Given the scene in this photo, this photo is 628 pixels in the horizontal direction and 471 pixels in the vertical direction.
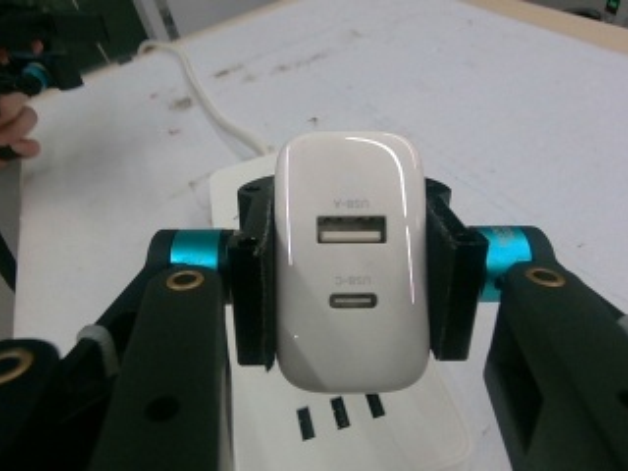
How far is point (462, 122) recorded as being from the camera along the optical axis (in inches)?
13.05

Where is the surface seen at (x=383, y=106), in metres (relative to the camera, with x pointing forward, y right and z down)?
(0.367, 0.060, -0.110)

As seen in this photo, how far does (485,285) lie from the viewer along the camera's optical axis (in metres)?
0.089

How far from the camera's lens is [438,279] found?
9.2 centimetres

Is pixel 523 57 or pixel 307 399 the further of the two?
pixel 523 57

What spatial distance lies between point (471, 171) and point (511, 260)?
21.9cm

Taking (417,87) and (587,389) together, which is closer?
(587,389)

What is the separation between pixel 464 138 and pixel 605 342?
10.98 inches

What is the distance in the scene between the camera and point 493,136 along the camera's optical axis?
31.3 cm

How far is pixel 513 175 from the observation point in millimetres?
281

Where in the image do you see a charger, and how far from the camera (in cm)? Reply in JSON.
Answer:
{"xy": [348, 260], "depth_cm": 9.6}

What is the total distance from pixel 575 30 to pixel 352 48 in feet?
0.701

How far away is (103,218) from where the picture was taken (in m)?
0.332

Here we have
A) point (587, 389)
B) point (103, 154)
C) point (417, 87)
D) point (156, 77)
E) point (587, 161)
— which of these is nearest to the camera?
point (587, 389)

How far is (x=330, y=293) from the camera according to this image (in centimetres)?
9.6

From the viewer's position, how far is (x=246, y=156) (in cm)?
35.4

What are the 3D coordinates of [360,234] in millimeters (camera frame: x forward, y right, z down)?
(97, 10, 0)

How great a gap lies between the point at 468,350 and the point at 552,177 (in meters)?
0.224
